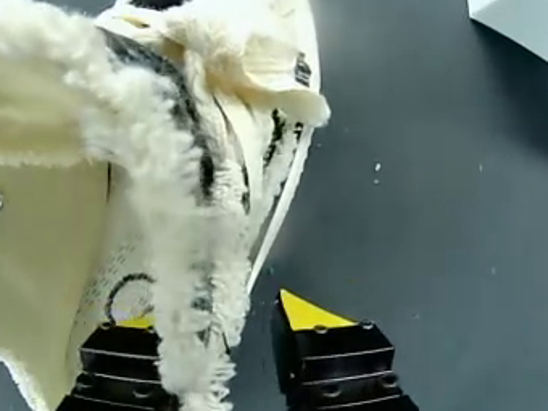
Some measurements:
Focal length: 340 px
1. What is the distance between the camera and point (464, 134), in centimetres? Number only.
18.2
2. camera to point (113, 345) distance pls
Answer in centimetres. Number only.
8.1
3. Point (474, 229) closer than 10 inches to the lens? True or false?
true
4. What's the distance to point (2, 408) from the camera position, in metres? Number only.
0.147
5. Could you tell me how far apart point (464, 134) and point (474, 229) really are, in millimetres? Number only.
59
